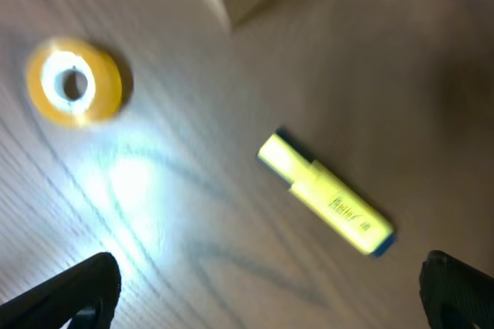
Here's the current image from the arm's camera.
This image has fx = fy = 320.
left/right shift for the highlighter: 33 mm to the right
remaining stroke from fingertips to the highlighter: 119 mm
